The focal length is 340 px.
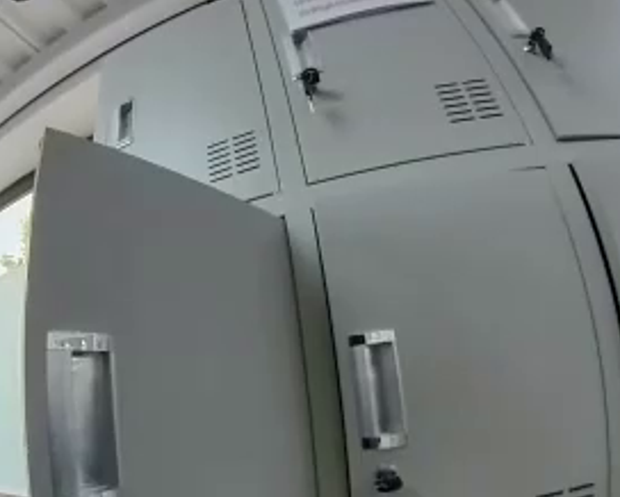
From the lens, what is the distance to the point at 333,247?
37.0 cm

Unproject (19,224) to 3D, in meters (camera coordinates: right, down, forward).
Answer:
(-1.722, -0.254, 1.675)

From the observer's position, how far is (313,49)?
48.7 centimetres

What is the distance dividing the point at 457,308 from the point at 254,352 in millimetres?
196

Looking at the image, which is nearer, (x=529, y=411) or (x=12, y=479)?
(x=529, y=411)

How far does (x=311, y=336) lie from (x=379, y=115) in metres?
0.271

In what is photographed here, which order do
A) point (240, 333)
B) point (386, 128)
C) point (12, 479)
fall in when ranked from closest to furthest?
point (240, 333), point (386, 128), point (12, 479)

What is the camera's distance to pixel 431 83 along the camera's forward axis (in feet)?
1.416

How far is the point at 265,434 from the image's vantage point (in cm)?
24.8

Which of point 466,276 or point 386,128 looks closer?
point 466,276

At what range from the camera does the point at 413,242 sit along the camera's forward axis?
0.358m

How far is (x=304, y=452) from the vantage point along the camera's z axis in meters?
0.287

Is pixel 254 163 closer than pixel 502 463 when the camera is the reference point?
No

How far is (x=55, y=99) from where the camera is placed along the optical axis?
1401 millimetres

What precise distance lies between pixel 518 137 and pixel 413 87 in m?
0.133

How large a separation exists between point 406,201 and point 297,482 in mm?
298

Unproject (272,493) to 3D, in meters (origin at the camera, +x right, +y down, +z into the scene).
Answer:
(-0.022, 0.196, 0.232)

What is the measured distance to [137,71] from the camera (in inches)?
21.94

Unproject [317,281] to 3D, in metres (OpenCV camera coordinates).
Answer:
(0.009, 0.033, 0.360)

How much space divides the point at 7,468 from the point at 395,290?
2009 millimetres

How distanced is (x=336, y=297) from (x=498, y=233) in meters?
0.175

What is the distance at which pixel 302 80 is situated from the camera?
47.0 cm

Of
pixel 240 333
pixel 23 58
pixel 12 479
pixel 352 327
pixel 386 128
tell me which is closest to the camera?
pixel 240 333
